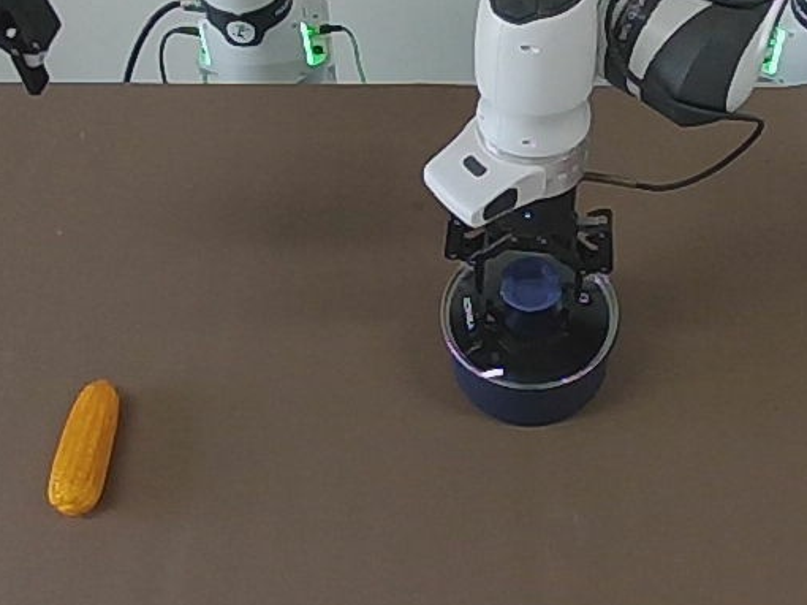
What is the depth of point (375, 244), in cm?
109.6
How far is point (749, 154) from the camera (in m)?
1.182
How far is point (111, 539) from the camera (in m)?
0.889
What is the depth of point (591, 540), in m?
0.894
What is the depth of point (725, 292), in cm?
106.3
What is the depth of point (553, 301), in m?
0.903
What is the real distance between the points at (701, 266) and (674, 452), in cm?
23.0
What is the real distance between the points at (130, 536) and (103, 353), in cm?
20.5
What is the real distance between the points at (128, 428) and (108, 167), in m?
0.358
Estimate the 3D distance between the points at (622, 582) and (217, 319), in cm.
49.8
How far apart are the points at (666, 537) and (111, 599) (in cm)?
50.0
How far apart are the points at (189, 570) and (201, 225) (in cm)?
40.0
